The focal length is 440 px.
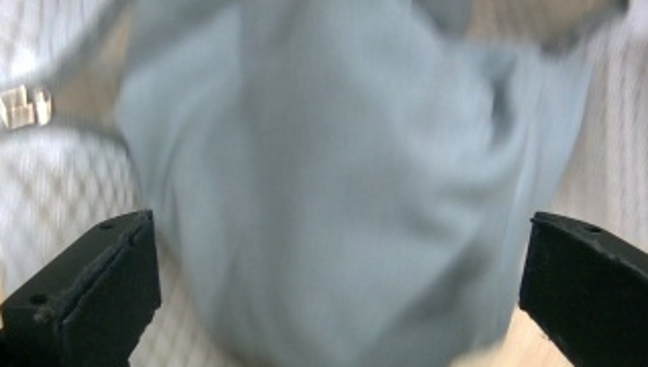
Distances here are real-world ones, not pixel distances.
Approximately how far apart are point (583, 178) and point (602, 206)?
0.043ft

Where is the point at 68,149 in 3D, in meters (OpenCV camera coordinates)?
(-0.074, -0.010, 0.124)

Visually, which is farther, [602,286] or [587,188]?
[587,188]

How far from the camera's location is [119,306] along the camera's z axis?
0.233 ft

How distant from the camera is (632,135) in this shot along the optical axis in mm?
193

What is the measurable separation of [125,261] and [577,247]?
0.076 m

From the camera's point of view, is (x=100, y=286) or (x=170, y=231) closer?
(x=100, y=286)

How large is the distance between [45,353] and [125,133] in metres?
0.085

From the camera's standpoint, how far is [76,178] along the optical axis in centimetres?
12.3

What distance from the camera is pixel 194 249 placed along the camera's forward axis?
117mm

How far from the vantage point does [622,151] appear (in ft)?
0.625

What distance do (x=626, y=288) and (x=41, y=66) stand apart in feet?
0.557

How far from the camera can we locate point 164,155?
12.4cm

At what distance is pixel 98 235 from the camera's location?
74 mm

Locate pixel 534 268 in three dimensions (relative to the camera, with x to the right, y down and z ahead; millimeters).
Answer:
(39, 16, 84)

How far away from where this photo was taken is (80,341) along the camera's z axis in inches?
2.36

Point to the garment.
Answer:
[329,196]

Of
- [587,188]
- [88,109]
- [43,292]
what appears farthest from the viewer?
[587,188]
